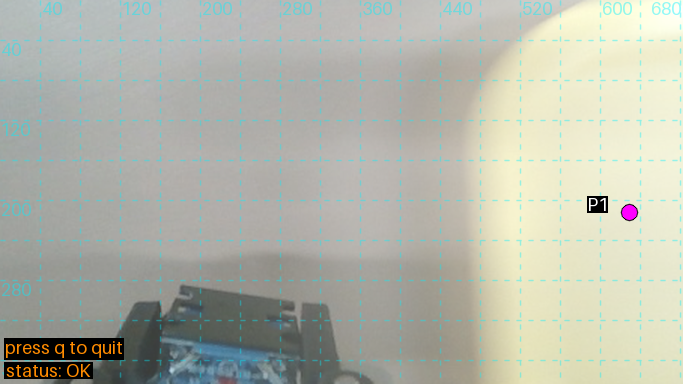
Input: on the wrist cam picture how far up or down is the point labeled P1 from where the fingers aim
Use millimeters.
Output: Roughly 28 mm up.
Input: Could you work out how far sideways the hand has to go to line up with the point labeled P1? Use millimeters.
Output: Maybe 127 mm to the right.
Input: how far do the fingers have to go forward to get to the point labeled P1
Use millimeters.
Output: Something like 26 mm.
